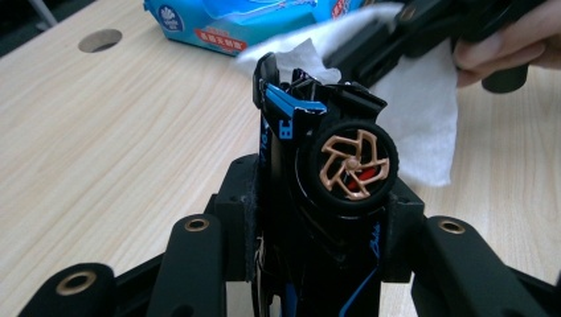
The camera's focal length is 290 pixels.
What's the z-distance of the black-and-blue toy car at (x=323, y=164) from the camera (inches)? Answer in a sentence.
From the viewpoint of this photo, the black-and-blue toy car at (x=323, y=164) is 2.9 in away.
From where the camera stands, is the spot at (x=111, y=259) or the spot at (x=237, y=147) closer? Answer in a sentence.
Between the spot at (x=111, y=259) and the spot at (x=237, y=147), the one that comes first in depth is the spot at (x=111, y=259).
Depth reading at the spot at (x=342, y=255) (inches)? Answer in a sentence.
Measured from the camera, the spot at (x=342, y=255) is 3.0 in away.
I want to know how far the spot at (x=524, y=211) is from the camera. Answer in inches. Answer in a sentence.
From the lens, the spot at (x=524, y=211) is about 7.2 in away.
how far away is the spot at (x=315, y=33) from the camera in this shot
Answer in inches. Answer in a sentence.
From the lens, the spot at (x=315, y=33) is about 4.5 in away.
